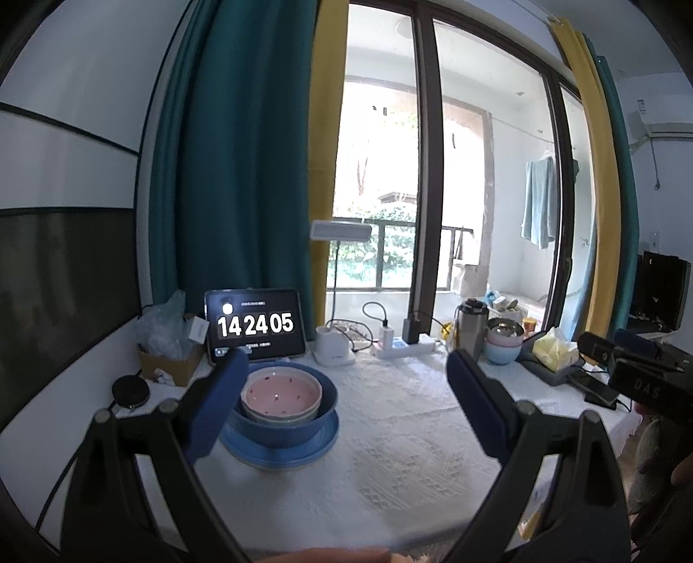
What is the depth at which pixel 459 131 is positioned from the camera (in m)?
2.124

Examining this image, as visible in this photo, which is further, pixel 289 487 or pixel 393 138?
pixel 393 138

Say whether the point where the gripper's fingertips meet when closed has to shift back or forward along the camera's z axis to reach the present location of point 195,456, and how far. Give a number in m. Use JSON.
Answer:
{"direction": "back", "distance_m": 0.067}

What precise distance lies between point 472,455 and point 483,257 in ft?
7.992

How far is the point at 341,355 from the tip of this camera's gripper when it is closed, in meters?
0.569

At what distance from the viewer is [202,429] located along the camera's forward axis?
2.77 inches

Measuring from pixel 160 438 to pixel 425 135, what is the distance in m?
0.949

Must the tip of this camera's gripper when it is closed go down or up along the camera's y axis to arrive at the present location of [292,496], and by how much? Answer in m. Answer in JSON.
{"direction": "down", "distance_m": 0.251}

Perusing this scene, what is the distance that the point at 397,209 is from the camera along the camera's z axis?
225.2 cm

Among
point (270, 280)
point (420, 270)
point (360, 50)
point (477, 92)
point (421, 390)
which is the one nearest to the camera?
point (421, 390)

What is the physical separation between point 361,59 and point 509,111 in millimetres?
1689

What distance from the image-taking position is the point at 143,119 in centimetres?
39.7

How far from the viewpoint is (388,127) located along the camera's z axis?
1.995 meters

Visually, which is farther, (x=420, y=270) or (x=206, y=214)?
(x=420, y=270)

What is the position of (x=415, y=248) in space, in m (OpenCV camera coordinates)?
(0.244, -0.107, 0.890)

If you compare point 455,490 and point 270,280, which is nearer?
point 455,490

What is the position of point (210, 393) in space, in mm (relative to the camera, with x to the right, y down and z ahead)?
(-48, 41, 80)

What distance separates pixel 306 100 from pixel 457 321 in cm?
67.1

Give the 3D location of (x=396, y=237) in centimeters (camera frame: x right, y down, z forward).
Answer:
(47.5, -38.1, 237.3)

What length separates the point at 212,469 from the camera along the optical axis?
27.1cm

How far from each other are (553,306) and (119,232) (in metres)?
1.686

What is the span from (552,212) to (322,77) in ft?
6.115

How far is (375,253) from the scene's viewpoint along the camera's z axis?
7.778ft

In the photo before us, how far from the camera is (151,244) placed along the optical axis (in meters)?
0.516

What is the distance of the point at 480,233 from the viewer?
7.718ft

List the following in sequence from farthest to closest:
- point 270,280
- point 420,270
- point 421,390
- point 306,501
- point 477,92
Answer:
point 477,92 → point 420,270 → point 270,280 → point 421,390 → point 306,501

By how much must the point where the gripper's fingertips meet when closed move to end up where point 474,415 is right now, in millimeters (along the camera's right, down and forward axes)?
(50, 17, -47)
